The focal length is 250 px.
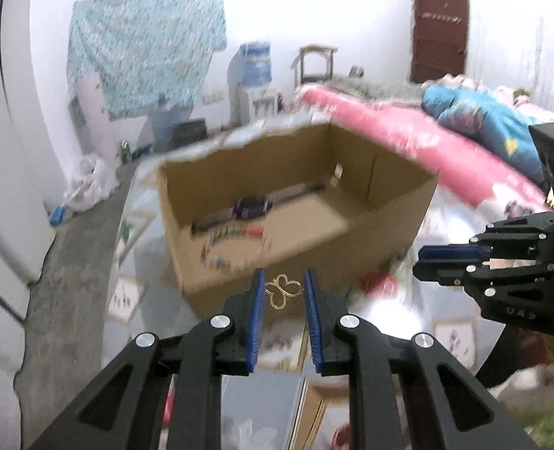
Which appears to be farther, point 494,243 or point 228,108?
point 228,108

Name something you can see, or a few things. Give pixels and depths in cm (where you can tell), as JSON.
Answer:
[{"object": "water dispenser", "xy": [255, 65]}, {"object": "dark watch", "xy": [252, 205], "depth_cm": 37.4}, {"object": "pink bed", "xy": [424, 137], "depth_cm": 52.4}, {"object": "gold butterfly-shaped ornament", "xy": [282, 291]}, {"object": "open cardboard box", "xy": [388, 217], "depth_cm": 21.9}]

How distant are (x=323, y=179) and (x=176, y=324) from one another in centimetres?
34.3

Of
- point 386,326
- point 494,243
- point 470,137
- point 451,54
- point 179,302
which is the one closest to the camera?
point 494,243

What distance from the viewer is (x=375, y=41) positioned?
6.467 feet

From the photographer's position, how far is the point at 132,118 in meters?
1.60

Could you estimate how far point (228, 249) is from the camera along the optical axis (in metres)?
0.33

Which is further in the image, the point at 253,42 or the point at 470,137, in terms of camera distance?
the point at 253,42

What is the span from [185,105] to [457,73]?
2.83 meters

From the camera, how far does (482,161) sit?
434 mm

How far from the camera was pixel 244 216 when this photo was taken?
365 mm

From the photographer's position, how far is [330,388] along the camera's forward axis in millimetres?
190

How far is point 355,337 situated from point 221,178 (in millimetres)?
322

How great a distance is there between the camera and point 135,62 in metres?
1.35

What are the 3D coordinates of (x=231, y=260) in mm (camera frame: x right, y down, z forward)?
(-59, 45, 313)

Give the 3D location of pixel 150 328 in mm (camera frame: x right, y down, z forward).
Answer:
(-147, 121, 241)

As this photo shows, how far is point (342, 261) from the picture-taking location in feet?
0.74

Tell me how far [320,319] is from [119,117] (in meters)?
2.13
